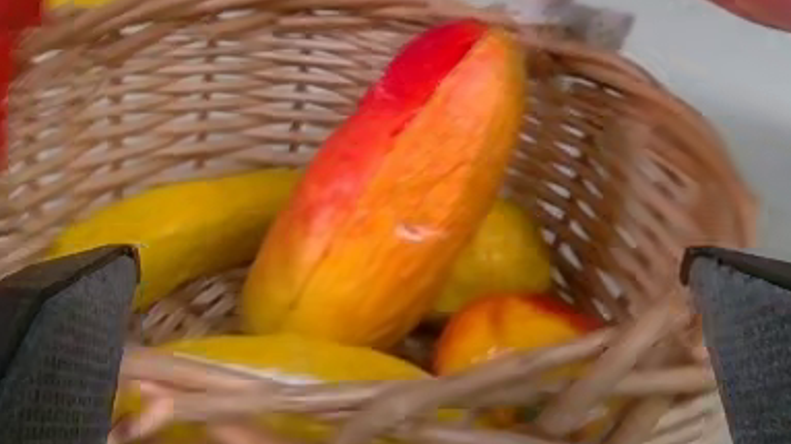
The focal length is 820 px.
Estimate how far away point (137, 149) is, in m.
0.268
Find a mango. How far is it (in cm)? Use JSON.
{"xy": [391, 193], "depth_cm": 20.4}
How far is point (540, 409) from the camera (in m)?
0.122
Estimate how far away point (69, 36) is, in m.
0.243
